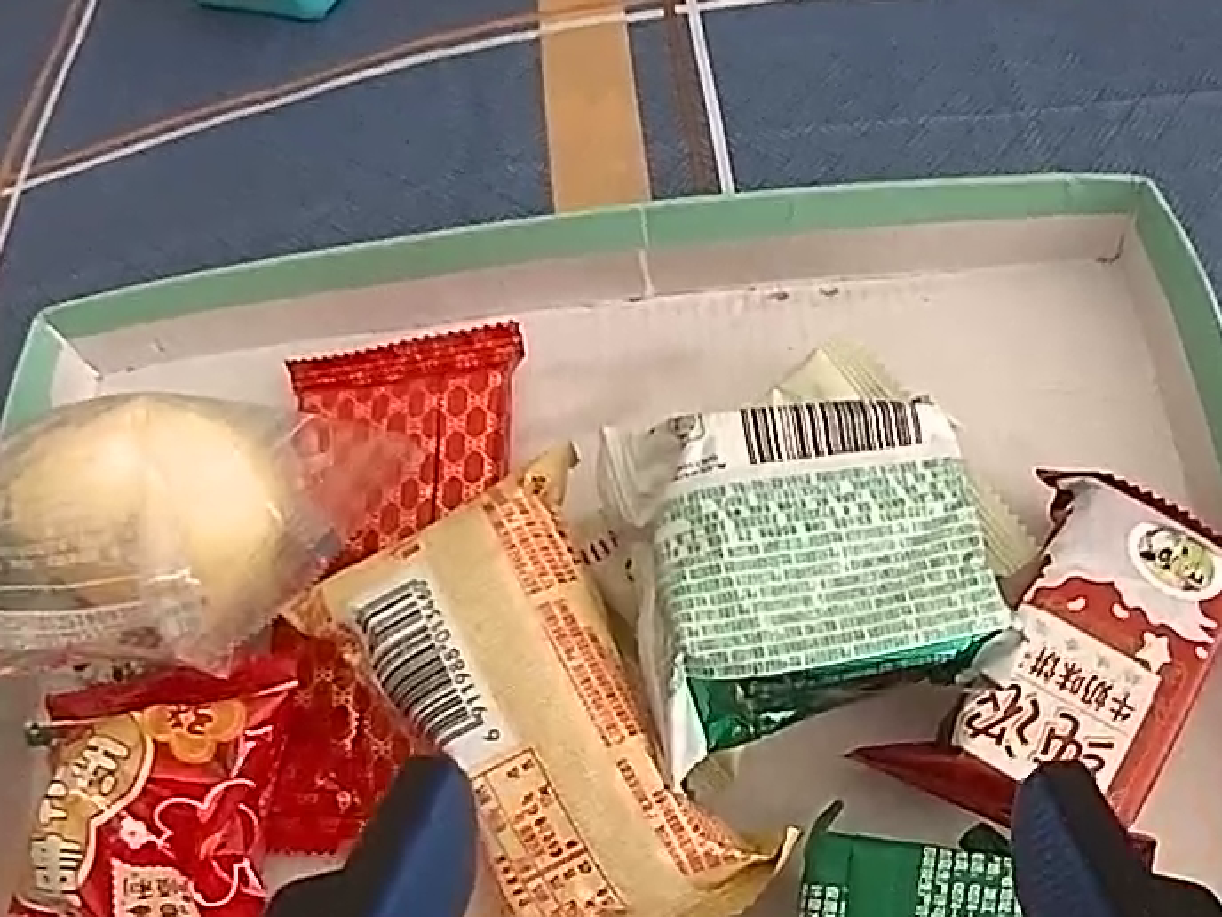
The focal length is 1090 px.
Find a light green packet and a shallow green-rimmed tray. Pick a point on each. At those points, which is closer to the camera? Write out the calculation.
Light green packet: pixel (823, 562), depth ≈ 18.5 cm
Shallow green-rimmed tray: pixel (1070, 338), depth ≈ 25.4 cm
Compare the depths: 18.5 < 25.4
Closer: light green packet
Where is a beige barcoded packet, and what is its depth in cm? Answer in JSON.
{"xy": [574, 731], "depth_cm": 17.7}
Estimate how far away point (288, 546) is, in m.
0.193
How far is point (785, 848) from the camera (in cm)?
19.7
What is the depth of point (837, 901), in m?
0.179
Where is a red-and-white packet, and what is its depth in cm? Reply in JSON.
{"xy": [1107, 660], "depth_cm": 19.4}
